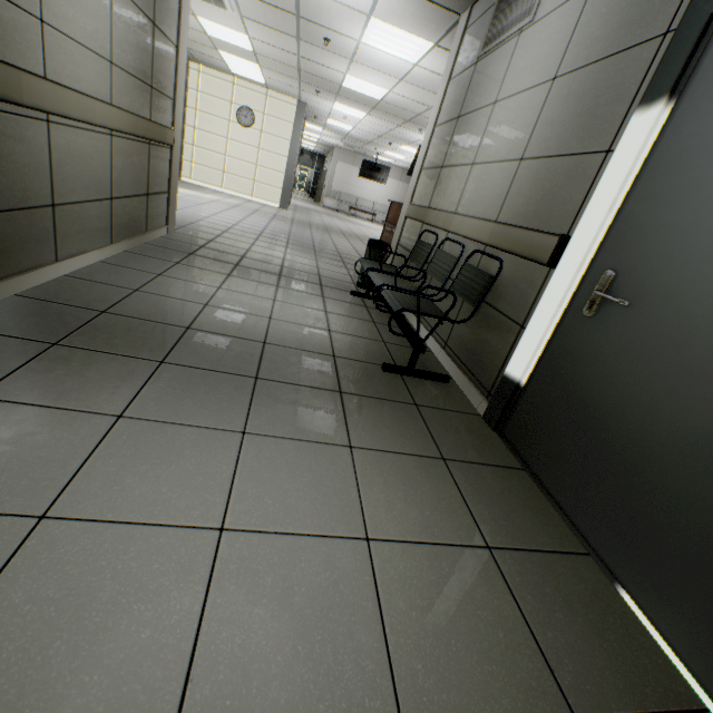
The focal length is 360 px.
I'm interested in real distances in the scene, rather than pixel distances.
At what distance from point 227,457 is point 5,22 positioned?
2402 mm

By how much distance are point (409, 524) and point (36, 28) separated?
3183 millimetres

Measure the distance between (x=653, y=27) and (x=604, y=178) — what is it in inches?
28.1

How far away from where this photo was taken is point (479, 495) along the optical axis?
1.66 meters

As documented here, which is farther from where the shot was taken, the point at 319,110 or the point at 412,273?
the point at 319,110

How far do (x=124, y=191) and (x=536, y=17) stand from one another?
3.70 meters

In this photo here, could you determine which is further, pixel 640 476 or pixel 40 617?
pixel 640 476

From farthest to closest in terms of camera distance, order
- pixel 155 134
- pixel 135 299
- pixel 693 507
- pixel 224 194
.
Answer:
pixel 224 194, pixel 155 134, pixel 135 299, pixel 693 507

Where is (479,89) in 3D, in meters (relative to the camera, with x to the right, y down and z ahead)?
(1.18, -2.56, 3.43)

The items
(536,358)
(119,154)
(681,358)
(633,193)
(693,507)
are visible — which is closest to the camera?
(693,507)

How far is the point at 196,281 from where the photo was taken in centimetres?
325

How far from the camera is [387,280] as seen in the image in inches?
130

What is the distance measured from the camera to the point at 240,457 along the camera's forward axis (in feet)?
4.80

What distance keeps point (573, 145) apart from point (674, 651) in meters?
2.38

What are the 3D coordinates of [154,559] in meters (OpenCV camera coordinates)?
(-0.58, 0.58, 1.02)

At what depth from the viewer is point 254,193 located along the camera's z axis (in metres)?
12.4

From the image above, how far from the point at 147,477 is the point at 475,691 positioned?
1189mm

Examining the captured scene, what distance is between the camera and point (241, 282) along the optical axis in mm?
3592

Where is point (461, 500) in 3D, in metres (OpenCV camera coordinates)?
(0.47, 0.64, 1.59)

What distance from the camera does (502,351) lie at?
7.66ft

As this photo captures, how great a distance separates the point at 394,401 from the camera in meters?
2.24

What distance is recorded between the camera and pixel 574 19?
2.27 metres

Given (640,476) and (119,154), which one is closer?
(640,476)
